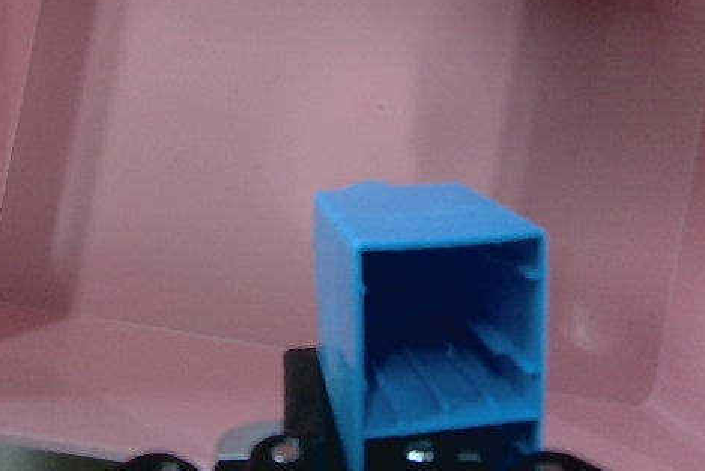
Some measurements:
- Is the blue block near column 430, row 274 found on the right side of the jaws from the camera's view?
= yes
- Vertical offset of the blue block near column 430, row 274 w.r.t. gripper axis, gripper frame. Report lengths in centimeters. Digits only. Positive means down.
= -2.5
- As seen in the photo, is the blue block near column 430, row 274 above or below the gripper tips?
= above
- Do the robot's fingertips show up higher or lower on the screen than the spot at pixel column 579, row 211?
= lower
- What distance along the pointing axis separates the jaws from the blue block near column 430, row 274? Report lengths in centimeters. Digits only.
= 0.6
